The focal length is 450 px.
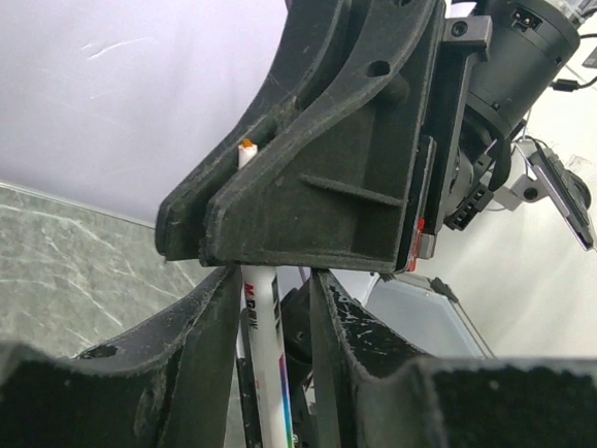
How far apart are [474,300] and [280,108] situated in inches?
50.25

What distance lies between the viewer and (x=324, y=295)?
110 millimetres

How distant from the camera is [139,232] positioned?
2.093 ft

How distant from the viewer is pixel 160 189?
0.686 m

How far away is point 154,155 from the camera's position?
65.3 centimetres

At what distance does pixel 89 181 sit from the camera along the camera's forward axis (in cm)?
65.4

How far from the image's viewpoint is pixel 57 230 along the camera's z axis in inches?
21.98

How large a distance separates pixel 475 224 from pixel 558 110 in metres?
0.314

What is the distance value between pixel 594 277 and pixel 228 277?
1.599 m

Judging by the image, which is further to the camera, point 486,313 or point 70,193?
point 486,313

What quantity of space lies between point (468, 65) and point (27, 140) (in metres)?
0.618

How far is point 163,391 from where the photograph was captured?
0.064 meters

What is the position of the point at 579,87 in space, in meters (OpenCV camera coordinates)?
(0.375, -0.182, 0.590)

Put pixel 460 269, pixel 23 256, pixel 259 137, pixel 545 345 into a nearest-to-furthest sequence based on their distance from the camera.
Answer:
pixel 259 137
pixel 23 256
pixel 460 269
pixel 545 345

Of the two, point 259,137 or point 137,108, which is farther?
point 137,108

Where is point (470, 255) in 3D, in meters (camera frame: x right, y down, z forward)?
(0.448, 0.082, 1.163)

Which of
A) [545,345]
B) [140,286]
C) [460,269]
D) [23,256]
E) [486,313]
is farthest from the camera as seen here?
[545,345]

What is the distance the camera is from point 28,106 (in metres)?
0.574

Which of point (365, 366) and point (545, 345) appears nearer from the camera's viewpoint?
point (365, 366)

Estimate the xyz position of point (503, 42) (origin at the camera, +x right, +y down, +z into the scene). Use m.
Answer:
(0.101, -0.089, 0.217)

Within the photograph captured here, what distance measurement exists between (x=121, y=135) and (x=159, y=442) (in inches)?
24.63

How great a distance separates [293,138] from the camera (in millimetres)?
118
